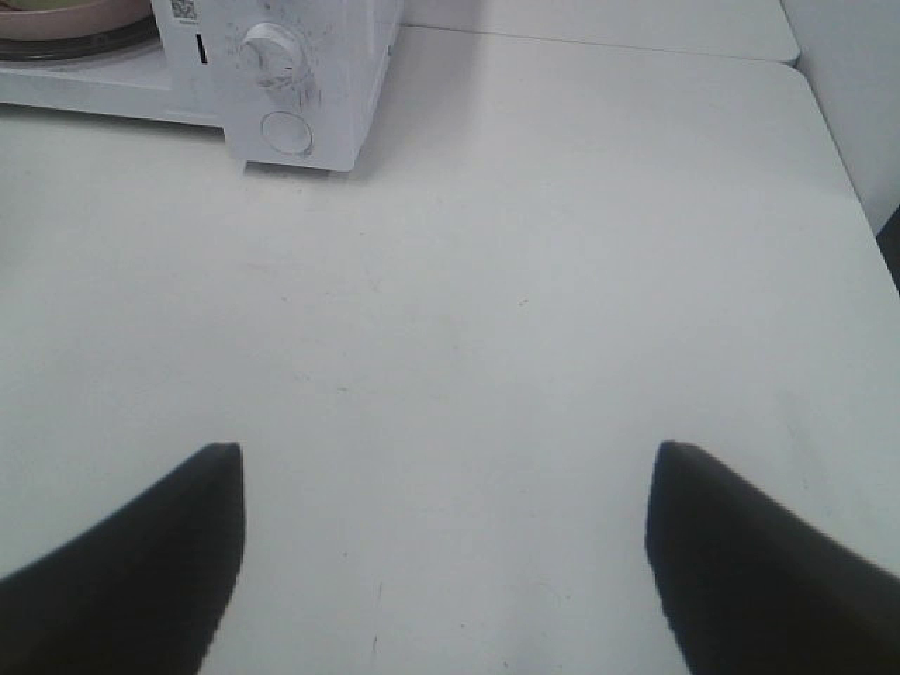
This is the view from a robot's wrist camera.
The distance separating the white microwave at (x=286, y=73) from the fingertips is 14.9 inches.
The distance separating the round button at (x=286, y=132) from the fingertips is 16.6 inches.
